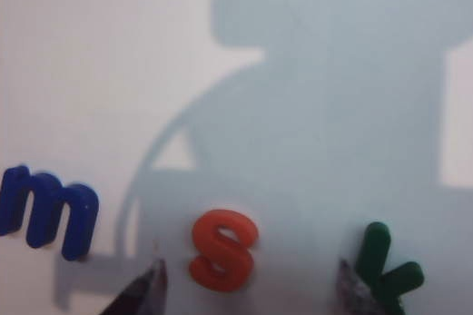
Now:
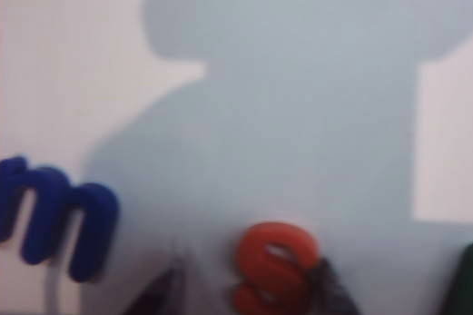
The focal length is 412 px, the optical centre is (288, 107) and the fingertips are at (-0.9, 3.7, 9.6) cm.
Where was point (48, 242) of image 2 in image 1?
[48, 232]
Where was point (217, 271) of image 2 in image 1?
[177, 248]
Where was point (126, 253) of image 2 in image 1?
[105, 238]
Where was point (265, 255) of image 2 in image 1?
[215, 235]
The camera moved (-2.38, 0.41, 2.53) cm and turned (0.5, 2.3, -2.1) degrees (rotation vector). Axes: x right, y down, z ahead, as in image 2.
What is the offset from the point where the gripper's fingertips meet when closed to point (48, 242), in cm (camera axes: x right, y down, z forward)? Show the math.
Same point in image 1: (48, 232)
Lens distortion: small
Without the rotation = (48, 232) rotated by (-0.5, -2.3, 2.1) degrees = (20, 230)
Parallax in x = 20 − 48 = -28 px
Pixels from centre = 20 − 288 = -268 px
Depth = (focal length × move right − pixels from centre × move ahead) ÷ parallax = (412 × (-2.38) − (-268) × 2.53) ÷ (-28) = (-980.56 − (-678.04)) ÷ (-28) = -302.52 ÷ (-28) = 10.8 cm
Right of the camera = (x − centre x) × depth ÷ focal length = (48 − 288) × 10.8 ÷ 412 = -6.3 cm
Down from the camera = (y − centre y) × depth ÷ focal length = (242 − 107) × 10.8 ÷ 412 = 3.5 cm
Offset = (right, down, depth) − fingertips = (-6.3, 3.5, 10.8) − (-0.9, 3.7, 9.6) = (-5.4, -0.2, 1.2) cm
Would the fingertips close on that exact spot? no
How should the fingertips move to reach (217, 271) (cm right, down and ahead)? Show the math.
Same point in image 1: (177, 248)
Lens distortion: small
Without the rotation = (177, 248) rotated by (-0.5, -2.3, 2.1) degrees = (153, 249)
Parallax in x = 153 − 217 = -64 px
Pixels from centre = 153 − 288 = -135 px
Depth = (focal length × move right − pixels from centre × move ahead) ÷ parallax = (412 × (-2.38) − (-135) × 2.53) ÷ (-64) = (-980.56 − (-341.55)) ÷ (-64) = -639.01 ÷ (-64) = 10.0 cm
Right of the camera = (x − centre x) × depth ÷ focal length = (217 − 288) × 10.0 ÷ 412 = -1.7 cm
Down from the camera = (y − centre y) × depth ÷ focal length = (271 − 107) × 10.0 ÷ 412 = 4.0 cm
Offset = (right, down, depth) − fingertips = (-1.7, 4.0, 10.0) − (-0.9, 3.7, 9.6) = (-0.8, 0.3, 0.4) cm
Would the fingertips close on that exact spot? yes
